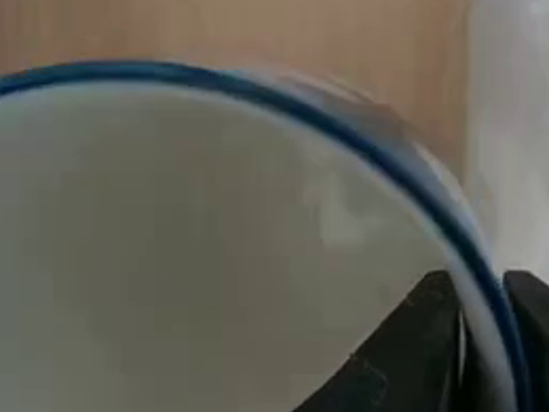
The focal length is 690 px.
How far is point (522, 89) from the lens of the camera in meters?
0.293

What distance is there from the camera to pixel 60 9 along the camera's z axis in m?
0.185

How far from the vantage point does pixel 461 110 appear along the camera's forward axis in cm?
16.2

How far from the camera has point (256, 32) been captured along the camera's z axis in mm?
172

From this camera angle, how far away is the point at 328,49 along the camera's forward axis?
16.7cm

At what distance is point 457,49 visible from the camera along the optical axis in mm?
159

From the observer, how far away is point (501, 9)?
0.944 ft

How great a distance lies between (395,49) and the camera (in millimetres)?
162

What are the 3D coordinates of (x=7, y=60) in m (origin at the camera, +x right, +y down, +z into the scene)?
(-0.066, -0.038, 0.193)

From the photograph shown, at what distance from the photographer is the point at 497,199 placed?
0.309 meters

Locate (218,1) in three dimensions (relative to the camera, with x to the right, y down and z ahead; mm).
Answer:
(-13, -50, 172)

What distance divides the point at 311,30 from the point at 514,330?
10.6cm

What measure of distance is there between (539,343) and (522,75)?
0.238m

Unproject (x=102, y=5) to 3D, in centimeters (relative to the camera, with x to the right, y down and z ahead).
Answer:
(-4.1, -5.0, 18.1)

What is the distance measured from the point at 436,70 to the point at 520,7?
152 mm
